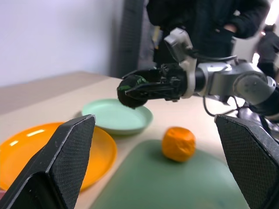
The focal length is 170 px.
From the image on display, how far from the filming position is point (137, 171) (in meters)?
0.30

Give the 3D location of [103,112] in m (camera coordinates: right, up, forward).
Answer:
(-0.101, -0.022, 0.489)

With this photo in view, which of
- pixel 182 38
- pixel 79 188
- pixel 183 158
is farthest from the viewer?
pixel 183 158

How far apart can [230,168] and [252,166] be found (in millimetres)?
17

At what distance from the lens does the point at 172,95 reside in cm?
29.2

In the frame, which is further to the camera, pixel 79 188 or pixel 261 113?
pixel 261 113

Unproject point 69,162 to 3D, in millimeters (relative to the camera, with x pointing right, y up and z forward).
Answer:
(-28, -23, 68)

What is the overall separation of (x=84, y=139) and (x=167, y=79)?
234mm

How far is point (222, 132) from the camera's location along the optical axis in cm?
9.2

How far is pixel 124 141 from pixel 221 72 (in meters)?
0.24

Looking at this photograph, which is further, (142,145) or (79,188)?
(142,145)

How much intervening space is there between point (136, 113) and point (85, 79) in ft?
1.34

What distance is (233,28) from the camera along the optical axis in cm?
88.4

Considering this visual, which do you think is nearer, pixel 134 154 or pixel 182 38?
pixel 182 38

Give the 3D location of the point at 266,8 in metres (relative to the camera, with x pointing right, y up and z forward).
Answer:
(0.654, 0.497, 0.881)

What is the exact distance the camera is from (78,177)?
2.94 inches

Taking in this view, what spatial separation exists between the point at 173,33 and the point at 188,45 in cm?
3.2

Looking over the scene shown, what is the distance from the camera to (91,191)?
252 mm

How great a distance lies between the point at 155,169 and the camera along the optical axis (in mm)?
312

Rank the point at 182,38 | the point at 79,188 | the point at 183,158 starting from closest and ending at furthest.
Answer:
the point at 79,188 < the point at 182,38 < the point at 183,158

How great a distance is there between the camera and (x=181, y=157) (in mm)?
326

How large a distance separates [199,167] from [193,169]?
0.047 feet

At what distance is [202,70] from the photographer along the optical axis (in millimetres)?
310
